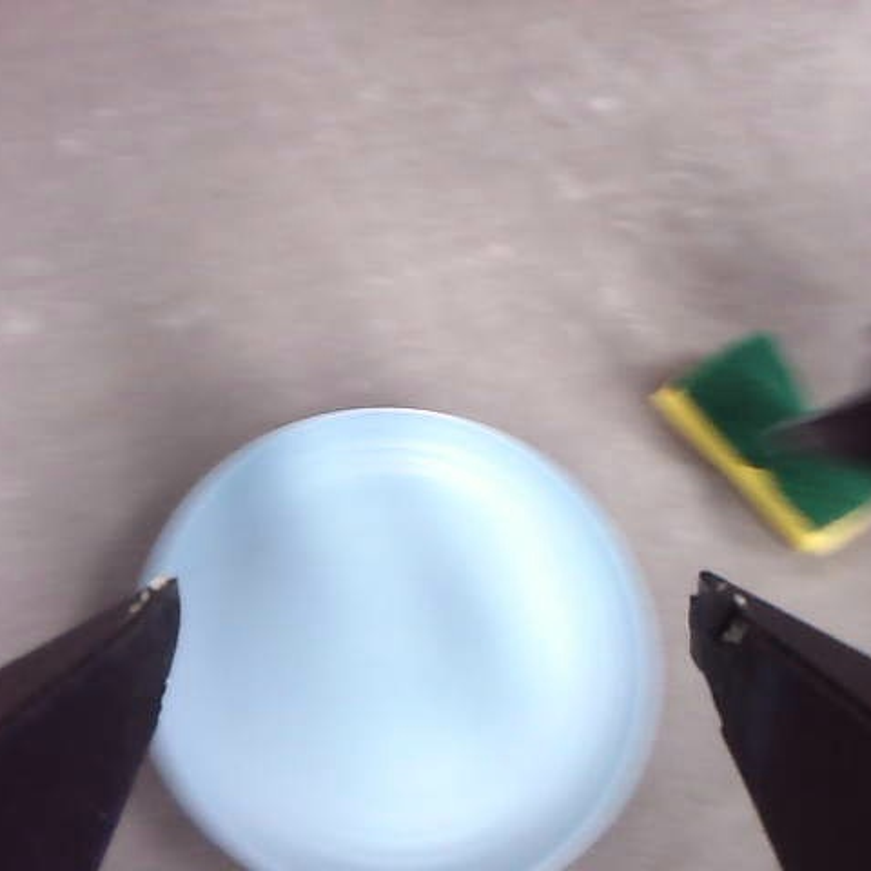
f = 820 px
Operator: Quick check: is the sponge at 726,403 left or right of the hand in the frame?
A: left B: right
Robot: B
Operator: Please determine whether the plate at 416,675 is within 15 in of the gripper's fingertips in straight-line distance.
A: No B: Yes
Robot: B
Operator: Does the gripper undershoot the sponge at 726,403 with its fingertips when it advances 5 in in its pointing direction?
A: Yes B: No
Robot: A
